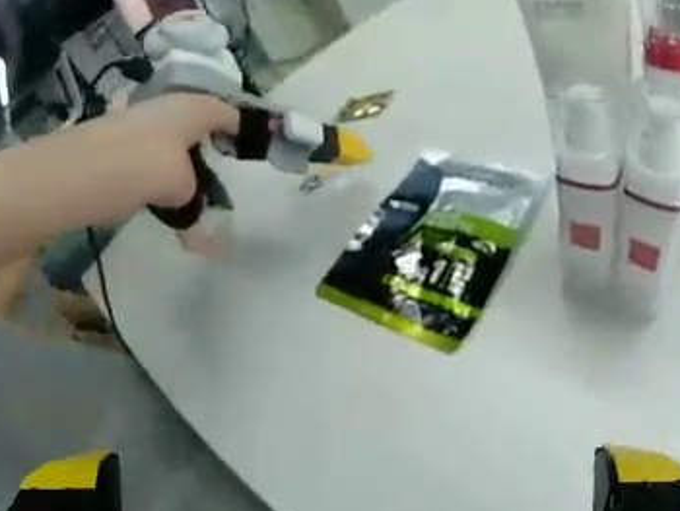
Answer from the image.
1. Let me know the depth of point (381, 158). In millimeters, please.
380 mm
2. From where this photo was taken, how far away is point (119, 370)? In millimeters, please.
333 mm
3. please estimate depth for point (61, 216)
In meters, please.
0.180 m
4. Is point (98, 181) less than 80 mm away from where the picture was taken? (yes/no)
no
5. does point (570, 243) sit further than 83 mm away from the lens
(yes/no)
yes
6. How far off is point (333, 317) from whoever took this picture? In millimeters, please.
271 mm
